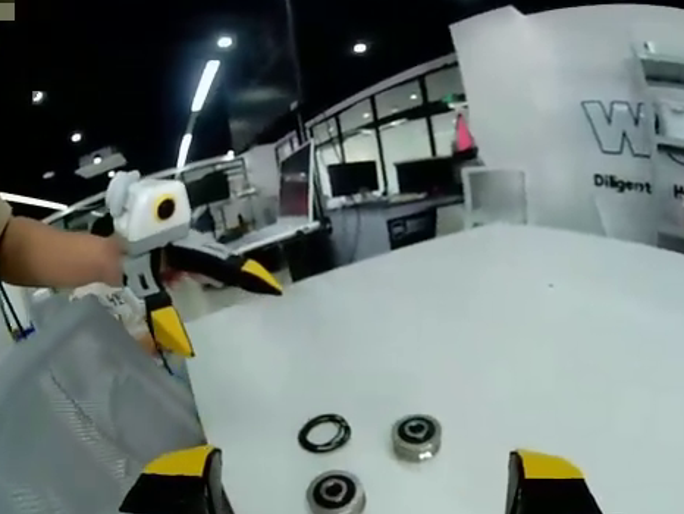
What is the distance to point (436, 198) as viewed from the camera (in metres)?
2.330

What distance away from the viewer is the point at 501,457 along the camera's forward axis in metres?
0.186

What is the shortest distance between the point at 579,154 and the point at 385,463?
253.8 centimetres

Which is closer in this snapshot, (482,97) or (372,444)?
(372,444)

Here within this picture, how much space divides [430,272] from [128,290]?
0.578 metres

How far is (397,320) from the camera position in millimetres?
461

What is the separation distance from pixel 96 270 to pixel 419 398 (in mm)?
375

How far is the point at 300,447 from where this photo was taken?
9.47 inches

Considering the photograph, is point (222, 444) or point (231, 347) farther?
point (231, 347)

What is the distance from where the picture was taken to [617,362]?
246 millimetres

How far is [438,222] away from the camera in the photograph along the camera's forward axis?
2315 mm

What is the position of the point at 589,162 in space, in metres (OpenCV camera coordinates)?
(1.824, -0.800, 1.721)

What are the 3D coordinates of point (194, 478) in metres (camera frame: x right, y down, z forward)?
(-0.065, 0.090, 0.096)

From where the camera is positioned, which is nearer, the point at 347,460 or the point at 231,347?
the point at 347,460

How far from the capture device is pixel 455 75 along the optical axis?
2.878m

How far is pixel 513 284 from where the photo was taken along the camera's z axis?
0.526m

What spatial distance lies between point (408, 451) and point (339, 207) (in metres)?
2.433
